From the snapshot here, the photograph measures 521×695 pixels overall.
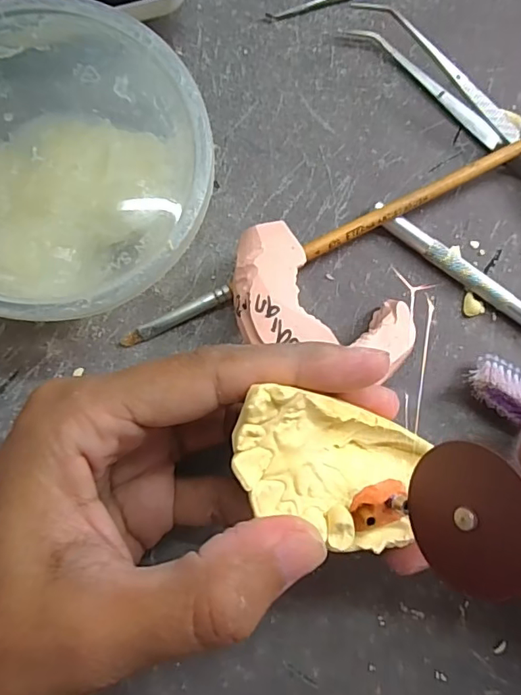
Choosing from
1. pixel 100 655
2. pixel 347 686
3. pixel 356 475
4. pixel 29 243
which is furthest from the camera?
pixel 347 686

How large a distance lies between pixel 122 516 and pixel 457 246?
0.167m

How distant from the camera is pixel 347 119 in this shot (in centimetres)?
21.5

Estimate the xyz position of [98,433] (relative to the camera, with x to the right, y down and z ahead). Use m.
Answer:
(-0.041, 0.021, 0.126)

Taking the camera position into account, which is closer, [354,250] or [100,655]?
[100,655]

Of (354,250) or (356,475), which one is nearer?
(356,475)

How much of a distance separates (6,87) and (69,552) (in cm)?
14.1

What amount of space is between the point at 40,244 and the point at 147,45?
7.4 cm

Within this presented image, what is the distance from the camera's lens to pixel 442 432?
0.207 m

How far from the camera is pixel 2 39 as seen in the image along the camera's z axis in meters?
0.158

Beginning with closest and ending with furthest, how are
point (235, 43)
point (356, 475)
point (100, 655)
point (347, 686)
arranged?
1. point (100, 655)
2. point (356, 475)
3. point (347, 686)
4. point (235, 43)

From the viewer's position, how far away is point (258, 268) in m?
0.170

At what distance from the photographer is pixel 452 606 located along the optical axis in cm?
19.9

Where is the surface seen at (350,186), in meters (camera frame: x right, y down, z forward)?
(0.038, -0.067, 0.212)

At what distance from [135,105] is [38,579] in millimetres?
140

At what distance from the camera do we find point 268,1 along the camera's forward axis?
215 millimetres

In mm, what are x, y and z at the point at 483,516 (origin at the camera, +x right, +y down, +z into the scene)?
(49, 37, 114)

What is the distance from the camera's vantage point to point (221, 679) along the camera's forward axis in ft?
0.604

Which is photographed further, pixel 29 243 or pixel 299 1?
pixel 299 1

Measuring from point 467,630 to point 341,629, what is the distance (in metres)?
0.049

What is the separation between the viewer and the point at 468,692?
0.197m

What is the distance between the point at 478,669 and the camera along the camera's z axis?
198 mm

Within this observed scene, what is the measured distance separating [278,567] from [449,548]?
0.040 m
